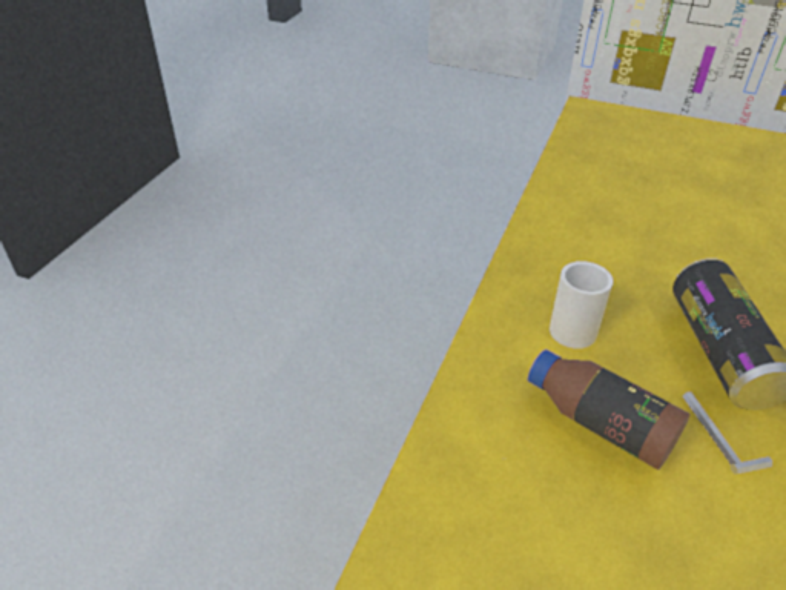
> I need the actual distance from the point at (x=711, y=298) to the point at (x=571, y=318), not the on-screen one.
11.8 cm.
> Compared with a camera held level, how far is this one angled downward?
41°.
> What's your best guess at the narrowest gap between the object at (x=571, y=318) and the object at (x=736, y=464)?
8.5 cm.
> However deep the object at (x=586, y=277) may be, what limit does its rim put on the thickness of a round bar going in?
3.6 cm.
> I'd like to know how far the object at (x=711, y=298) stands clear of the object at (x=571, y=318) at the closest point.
7.4 cm.
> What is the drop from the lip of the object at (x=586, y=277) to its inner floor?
6.0 cm.
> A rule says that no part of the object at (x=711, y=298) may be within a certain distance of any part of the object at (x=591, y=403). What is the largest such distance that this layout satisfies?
5.3 cm.
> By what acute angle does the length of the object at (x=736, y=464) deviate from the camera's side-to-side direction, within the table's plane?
77°.
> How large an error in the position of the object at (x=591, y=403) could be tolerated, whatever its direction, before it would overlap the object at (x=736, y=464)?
2.8 cm.
